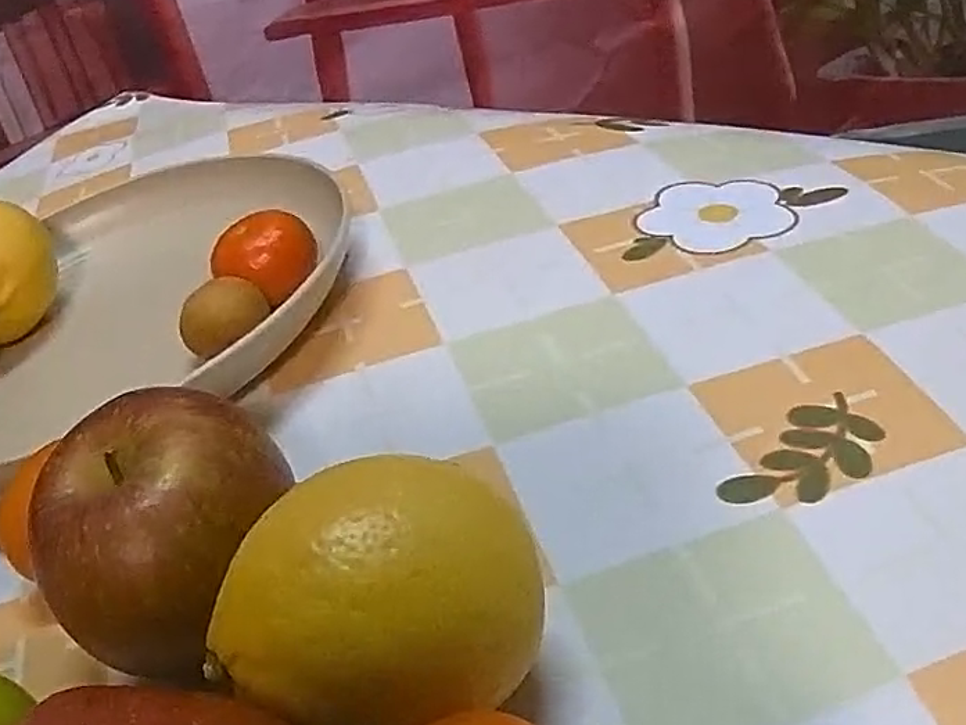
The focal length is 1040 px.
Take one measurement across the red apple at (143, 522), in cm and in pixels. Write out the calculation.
Real size ~ 6.1 cm
Edge pixels: (82, 647), (207, 394)
Apparent size = sqrt((207 - 82)**2 + (647 - 394)**2) = 282 px
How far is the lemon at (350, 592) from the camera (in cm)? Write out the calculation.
Real size ~ 5.9 cm
Edge pixels: (226, 577), (542, 615)
Apparent size = sqrt((542 - 226)**2 + (615 - 577)**2) = 318 px
Distance = focal length * real size / apparent size = 1040 * 5.9 / 318 = 19.3 cm
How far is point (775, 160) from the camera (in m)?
0.372
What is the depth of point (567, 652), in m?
0.221
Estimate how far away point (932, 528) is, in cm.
22.3
